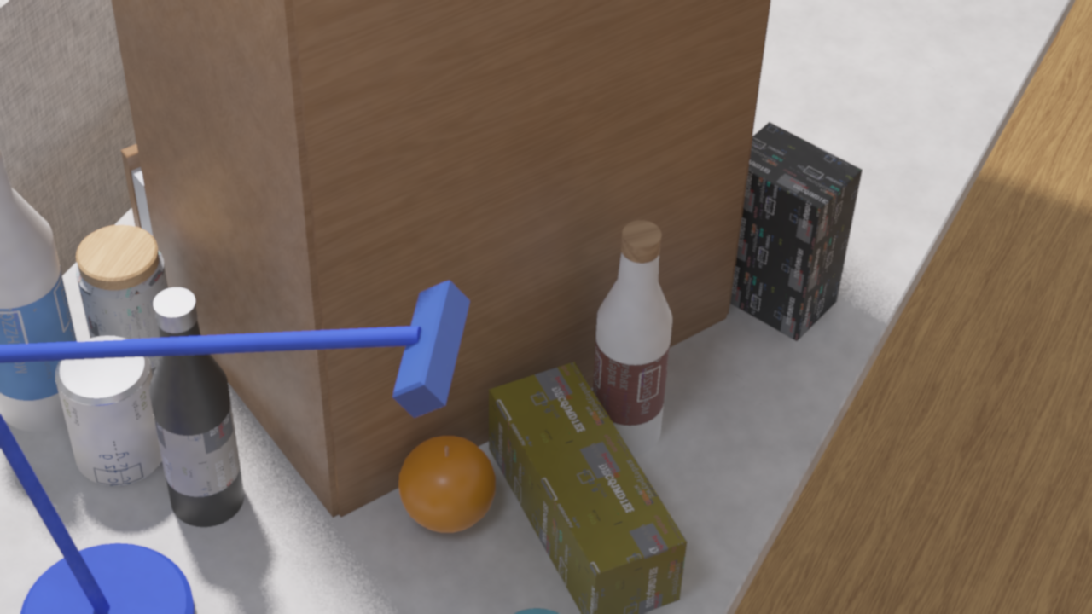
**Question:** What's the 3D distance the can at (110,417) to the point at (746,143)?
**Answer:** 0.56 m

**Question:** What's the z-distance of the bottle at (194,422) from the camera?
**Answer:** 1.43 m

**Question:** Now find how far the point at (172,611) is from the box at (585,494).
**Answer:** 0.33 m

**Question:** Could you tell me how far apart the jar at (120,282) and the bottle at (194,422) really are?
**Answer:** 0.18 m

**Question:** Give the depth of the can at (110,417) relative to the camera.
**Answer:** 1.48 m

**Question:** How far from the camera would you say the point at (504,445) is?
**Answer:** 1.53 m

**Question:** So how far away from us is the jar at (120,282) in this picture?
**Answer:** 1.55 m

